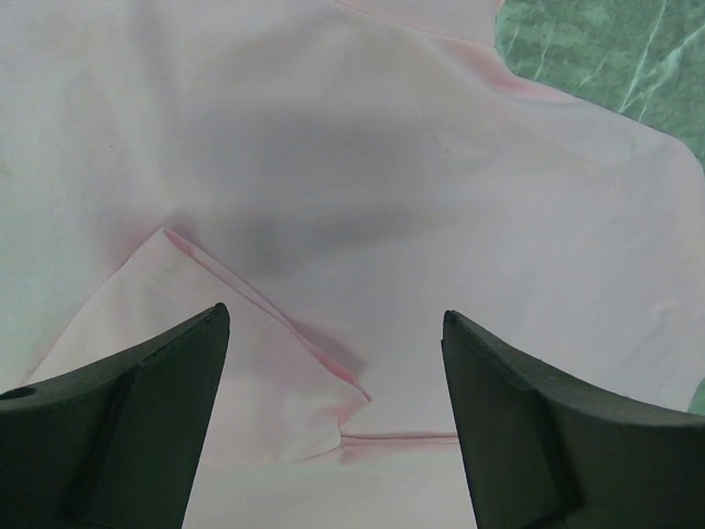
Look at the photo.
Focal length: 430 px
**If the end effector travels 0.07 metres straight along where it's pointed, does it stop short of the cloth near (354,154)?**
yes

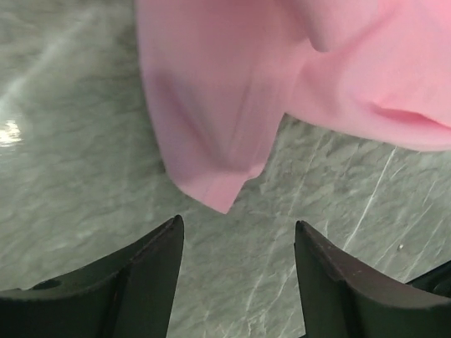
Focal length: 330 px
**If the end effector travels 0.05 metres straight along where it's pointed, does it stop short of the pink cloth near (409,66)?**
yes

